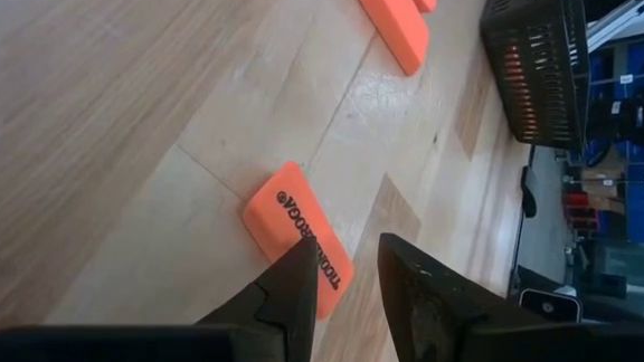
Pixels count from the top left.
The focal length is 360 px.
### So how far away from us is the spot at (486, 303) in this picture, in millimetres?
I'd estimate 65 millimetres.

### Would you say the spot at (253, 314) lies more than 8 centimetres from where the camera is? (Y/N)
N.

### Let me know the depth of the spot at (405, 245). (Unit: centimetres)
9.6 centimetres or so.

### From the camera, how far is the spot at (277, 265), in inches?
Estimated at 3.2 inches.

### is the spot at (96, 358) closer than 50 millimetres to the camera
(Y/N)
Y.

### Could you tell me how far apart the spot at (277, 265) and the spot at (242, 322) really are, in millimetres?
Estimated: 25 millimetres.

